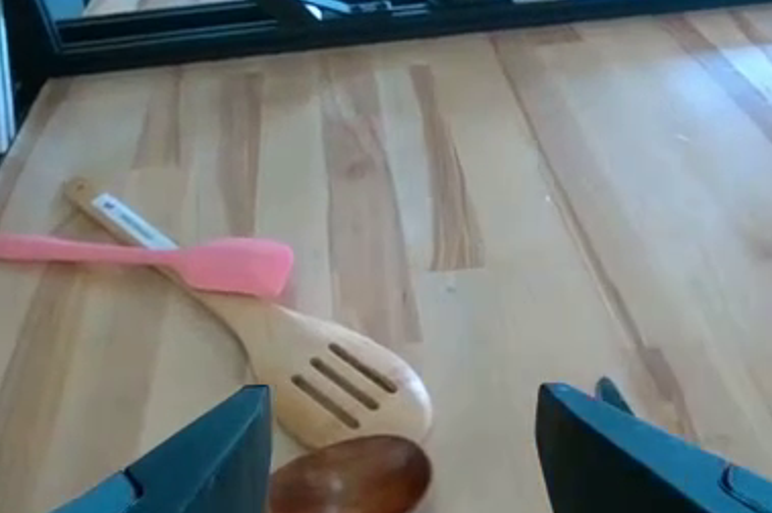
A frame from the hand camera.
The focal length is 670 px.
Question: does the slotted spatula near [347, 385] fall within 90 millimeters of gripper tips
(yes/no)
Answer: no

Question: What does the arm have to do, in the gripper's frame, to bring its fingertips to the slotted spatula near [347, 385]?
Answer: 15 millimeters left, 84 millimeters down and 175 millimeters forward

